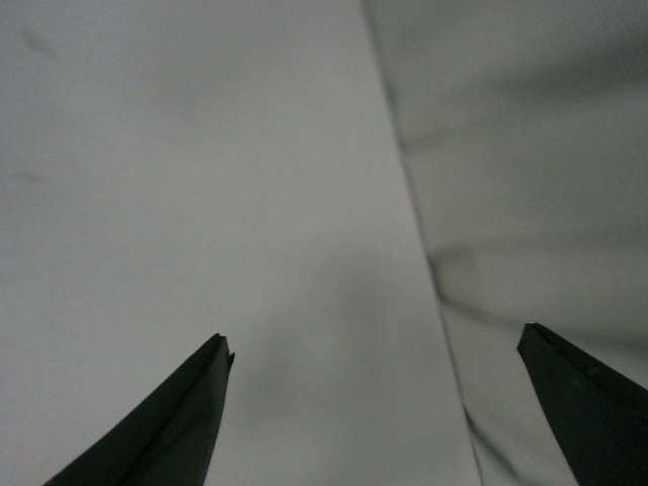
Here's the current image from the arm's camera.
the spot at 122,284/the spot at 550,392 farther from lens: spot at 122,284
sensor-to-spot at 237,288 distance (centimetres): 25.3
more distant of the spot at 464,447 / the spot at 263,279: spot at 464,447
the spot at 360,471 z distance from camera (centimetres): 27.7
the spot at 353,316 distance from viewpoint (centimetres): 28.8
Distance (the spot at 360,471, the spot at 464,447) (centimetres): 9.4
